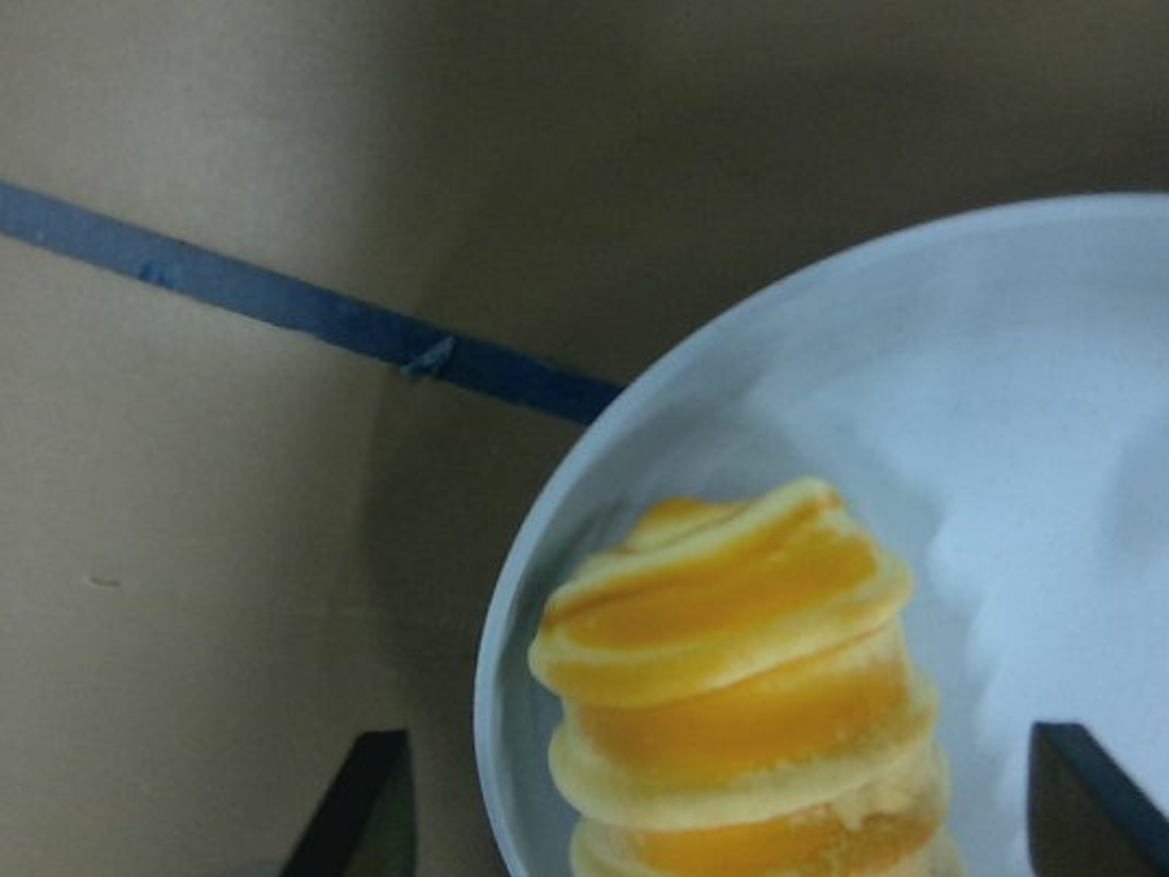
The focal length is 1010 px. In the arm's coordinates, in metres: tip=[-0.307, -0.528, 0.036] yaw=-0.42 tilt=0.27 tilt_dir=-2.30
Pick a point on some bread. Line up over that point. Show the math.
Bread: at (745, 712)
Spot straight below the gripper: (710, 750)
Error right in the picture ~ 0.006 m
Error up in the picture ~ 0.009 m
Picture right, in the arm's axes = (cos(yaw), sin(yaw)) = (cos(-0.42), sin(-0.42)) = (0.913, -0.408)
Picture up, in the arm's axes = (-sin(yaw), cos(yaw)) = (0.408, 0.913)
Move = error right * picture right + error up * picture up = 0.006 * (0.913, -0.408) + 0.009 * (0.408, 0.913) = (0.009, 0.006) m
Goal = tip + move = (-0.307, -0.528) + (0.009, 0.006) = (-0.298, -0.522) m
Length of the move = sqrt(0.009**2 + 0.006**2) = 0.011 m
Lined up before the move (within 0.02 m)? 0.011 < 0.02, so yes
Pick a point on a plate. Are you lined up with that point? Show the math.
Plate: at (1104, 449)
Spot straight below the gripper: (710, 750)
Error right in the picture ~ 0.069 m
Error up in the picture ~ 0.037 m
Picture right, in the arm's axes = (cos(yaw), sin(yaw)) = (cos(-0.42), sin(-0.42)) = (0.913, -0.408)
Picture up, in the arm's axes = (-sin(yaw), cos(yaw)) = (0.408, 0.913)
Move = error right * picture right + error up * picture up = 0.069 * (0.913, -0.408) + 0.037 * (0.408, 0.913) = (0.078, 0.006) m
Goal = tip + move = (-0.307, -0.528) + (0.078, 0.006) = (-0.229, -0.522) m
Length of the move = sqrt(0.078**2 + 0.006**2) = 0.078 m
Lined up (within 0.02 m)? 0.078 >= 0.02, so no
